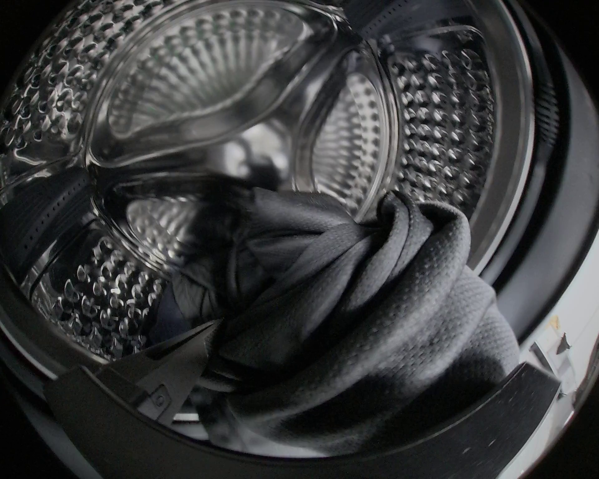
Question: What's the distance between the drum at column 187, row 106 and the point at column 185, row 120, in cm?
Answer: 1.5 centimeters.

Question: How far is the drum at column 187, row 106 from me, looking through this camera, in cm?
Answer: 11.6 centimeters.

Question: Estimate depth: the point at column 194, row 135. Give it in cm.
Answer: 13.5 centimeters.

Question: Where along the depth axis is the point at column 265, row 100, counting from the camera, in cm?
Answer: 13.6 centimeters.

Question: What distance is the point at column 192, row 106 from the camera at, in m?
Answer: 0.118 meters.

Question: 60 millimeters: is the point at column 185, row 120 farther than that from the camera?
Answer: Yes.

